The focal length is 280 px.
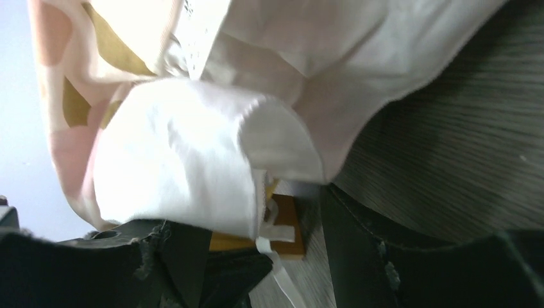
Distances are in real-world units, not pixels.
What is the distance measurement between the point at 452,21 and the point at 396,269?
0.074 m

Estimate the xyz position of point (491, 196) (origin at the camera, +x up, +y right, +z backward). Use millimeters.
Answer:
(-15, 81, -102)

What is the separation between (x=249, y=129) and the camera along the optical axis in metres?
0.078

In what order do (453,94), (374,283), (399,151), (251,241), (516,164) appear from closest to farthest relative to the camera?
(374,283) → (516,164) → (453,94) → (399,151) → (251,241)

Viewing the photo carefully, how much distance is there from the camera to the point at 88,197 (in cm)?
14.5

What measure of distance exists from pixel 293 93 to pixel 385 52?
0.034 m

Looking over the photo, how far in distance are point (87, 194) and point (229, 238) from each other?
110 millimetres

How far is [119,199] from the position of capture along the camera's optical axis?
0.096 metres

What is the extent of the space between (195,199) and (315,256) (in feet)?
0.507

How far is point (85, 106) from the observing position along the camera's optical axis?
12.9cm

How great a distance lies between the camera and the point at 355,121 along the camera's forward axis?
0.120 m

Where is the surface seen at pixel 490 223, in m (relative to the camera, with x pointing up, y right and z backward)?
(-0.025, 0.080, -0.101)

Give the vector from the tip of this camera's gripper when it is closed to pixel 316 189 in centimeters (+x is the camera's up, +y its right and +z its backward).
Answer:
(-1.1, 3.8, -7.6)

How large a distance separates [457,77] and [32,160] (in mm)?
724

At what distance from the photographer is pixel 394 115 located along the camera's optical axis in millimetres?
157

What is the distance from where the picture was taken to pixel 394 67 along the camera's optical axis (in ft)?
0.312

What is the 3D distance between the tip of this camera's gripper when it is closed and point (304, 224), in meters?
0.100

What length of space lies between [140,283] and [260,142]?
0.048 metres

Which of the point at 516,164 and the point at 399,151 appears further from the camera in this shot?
the point at 399,151

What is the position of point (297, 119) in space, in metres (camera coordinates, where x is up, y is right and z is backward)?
(0.011, 0.008, -0.087)

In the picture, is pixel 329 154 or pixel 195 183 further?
pixel 329 154

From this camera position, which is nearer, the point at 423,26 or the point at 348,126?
the point at 423,26

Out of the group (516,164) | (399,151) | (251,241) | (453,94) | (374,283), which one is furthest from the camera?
(251,241)

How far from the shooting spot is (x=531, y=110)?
9.4 cm

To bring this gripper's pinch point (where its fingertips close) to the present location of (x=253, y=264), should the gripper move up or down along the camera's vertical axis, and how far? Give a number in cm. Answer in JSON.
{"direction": "down", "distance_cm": 6.1}

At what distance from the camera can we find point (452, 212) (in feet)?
0.376

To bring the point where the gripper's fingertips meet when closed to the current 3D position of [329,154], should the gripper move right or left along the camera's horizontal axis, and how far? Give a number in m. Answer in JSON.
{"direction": "right", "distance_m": 0.028}
